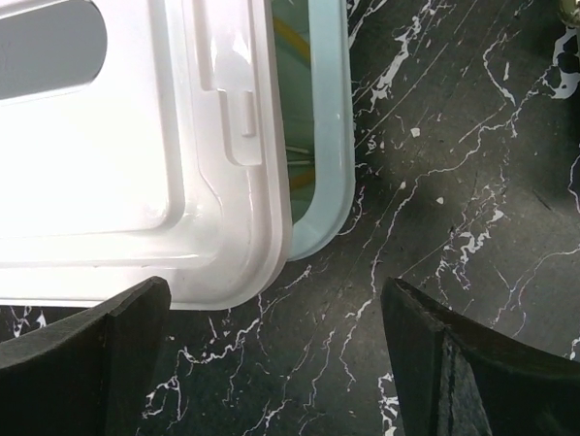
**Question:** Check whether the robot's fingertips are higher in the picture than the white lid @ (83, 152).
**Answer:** No

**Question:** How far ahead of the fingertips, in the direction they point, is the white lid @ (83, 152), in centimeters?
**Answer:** 5.3 cm

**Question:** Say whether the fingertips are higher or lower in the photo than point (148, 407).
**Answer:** Higher

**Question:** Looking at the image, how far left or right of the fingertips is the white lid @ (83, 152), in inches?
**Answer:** Left 3.0 in

